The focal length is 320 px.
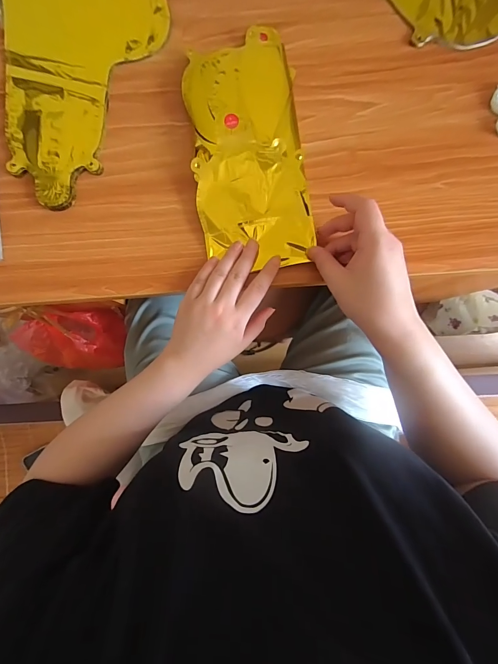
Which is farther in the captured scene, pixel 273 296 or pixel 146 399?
pixel 273 296

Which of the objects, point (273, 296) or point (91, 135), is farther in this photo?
point (273, 296)

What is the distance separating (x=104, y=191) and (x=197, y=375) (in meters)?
0.241

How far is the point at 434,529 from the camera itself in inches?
8.71

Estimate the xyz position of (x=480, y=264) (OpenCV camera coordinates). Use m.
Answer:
(0.254, -0.073, 0.383)

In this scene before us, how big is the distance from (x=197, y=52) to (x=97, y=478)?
505mm

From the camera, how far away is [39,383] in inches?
38.43

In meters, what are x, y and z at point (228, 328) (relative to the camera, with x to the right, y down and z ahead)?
(-0.025, -0.003, 0.356)

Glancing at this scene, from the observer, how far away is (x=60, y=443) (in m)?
0.360

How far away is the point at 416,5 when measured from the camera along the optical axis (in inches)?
15.54

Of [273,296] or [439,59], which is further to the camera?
[273,296]

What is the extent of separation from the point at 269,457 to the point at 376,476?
0.287 feet

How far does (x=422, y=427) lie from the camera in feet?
1.151

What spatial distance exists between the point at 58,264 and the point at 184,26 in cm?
31.3

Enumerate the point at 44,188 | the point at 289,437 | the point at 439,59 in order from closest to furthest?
the point at 289,437 < the point at 44,188 < the point at 439,59

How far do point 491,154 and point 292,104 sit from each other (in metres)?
0.230

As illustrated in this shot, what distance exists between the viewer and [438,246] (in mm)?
388

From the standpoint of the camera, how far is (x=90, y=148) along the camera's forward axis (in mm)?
370

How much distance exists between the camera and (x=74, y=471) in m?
0.352

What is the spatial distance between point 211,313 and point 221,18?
1.129ft

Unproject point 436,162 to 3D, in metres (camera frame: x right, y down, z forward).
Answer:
(0.207, -0.189, 0.387)

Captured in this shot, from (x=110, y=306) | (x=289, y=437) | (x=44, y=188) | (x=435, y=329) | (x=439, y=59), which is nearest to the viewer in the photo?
(x=289, y=437)

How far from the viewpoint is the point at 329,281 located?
34.3cm
